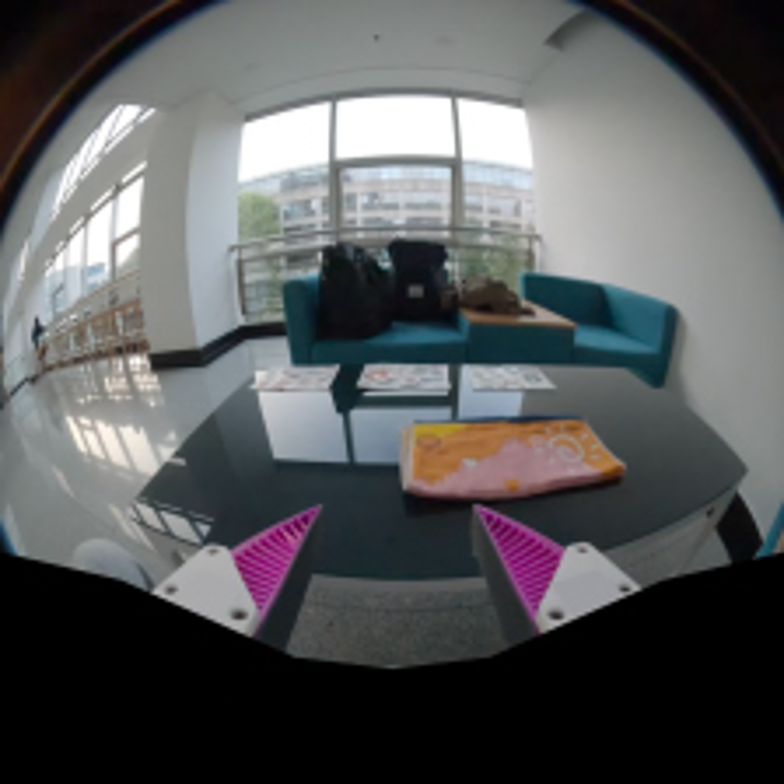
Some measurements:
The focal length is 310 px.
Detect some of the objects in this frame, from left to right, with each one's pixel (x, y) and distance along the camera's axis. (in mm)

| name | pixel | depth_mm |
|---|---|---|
| black backpack | [355, 292] | 1106 |
| black backpack | [421, 278] | 1454 |
| brown bag | [477, 292] | 1156 |
| orange and pink towel | [509, 456] | 425 |
| teal sofa | [617, 327] | 1425 |

